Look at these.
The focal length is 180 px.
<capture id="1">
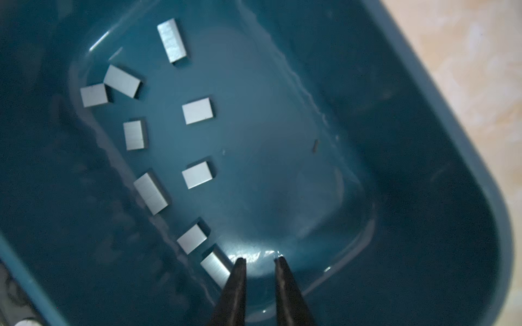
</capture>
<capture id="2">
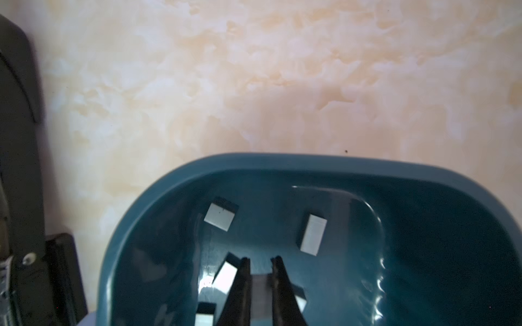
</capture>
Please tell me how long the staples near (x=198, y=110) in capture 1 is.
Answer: I'd guess 0.020 m.
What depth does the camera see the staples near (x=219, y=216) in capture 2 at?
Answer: I'd say 0.126 m.
